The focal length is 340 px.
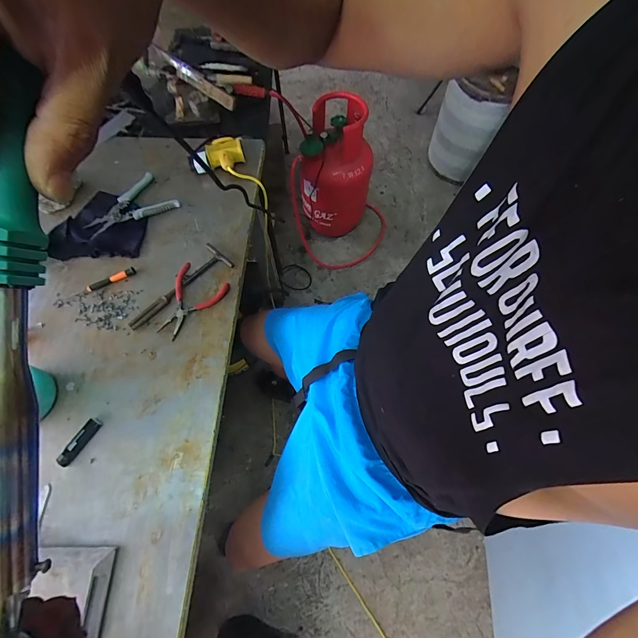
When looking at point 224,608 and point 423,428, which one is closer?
point 423,428

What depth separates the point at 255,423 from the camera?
1.29 m

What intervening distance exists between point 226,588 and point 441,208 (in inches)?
72.37

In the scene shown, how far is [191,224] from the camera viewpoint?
0.72 m

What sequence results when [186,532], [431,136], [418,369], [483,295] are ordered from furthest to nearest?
[431,136], [186,532], [418,369], [483,295]

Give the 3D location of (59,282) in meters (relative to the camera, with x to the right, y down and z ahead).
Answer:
(-0.532, -0.074, 0.688)

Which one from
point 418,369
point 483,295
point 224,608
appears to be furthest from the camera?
point 224,608

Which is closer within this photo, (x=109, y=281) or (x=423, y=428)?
(x=423, y=428)

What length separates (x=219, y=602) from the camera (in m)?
1.03

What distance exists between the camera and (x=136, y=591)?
1.579 ft

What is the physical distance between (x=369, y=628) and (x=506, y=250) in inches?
50.70

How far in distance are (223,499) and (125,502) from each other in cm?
74.1

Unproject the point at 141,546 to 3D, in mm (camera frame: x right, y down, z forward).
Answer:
(-266, 342, 503)

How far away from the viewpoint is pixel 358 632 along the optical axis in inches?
40.89

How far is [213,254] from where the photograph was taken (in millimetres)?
695

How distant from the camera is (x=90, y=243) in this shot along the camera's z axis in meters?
0.71

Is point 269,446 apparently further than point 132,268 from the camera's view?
Yes

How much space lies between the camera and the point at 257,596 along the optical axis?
3.489 feet

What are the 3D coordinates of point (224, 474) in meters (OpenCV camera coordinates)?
(-0.341, 0.566, 1.217)

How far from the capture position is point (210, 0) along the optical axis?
0.568 feet

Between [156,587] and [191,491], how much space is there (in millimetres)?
128

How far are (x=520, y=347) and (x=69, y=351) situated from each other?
2.360 ft

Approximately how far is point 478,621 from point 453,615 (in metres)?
0.08
